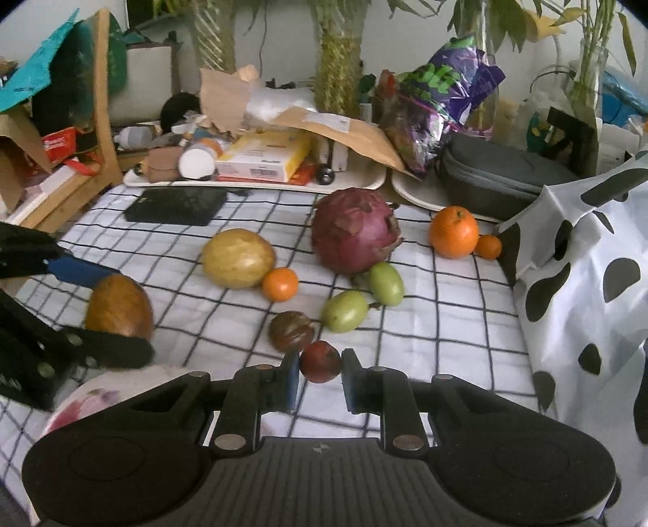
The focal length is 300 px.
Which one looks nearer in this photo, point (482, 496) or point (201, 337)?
point (482, 496)

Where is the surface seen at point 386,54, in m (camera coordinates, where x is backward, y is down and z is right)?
(-0.711, -0.687, 0.196)

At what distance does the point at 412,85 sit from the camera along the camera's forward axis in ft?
1.065

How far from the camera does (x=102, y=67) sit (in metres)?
0.513

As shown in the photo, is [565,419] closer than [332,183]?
Yes

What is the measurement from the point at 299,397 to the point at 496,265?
0.785ft

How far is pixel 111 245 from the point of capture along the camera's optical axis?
32.0cm

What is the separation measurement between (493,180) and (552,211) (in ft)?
0.247

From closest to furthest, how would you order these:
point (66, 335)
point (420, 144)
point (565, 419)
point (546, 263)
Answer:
point (66, 335) → point (565, 419) → point (546, 263) → point (420, 144)

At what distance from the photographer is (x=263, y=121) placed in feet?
1.401

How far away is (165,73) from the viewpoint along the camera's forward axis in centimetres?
72.5

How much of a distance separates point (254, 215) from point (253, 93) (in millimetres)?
272

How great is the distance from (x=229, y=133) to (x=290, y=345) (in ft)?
1.144

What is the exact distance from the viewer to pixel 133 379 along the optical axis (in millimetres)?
174

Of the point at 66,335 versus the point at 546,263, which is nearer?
the point at 66,335

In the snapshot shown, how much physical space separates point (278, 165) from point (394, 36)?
2.348 ft

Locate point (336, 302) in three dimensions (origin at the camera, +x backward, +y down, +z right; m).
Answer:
(-0.228, 0.015, 0.011)

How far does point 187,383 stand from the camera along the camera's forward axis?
8.1 centimetres

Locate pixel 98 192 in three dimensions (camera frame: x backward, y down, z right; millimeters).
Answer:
(-681, -260, -649)

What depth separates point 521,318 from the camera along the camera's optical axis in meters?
0.227

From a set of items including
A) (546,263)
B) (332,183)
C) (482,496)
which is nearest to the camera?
(482,496)

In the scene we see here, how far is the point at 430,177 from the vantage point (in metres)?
0.378

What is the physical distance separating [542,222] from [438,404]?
27.1 cm
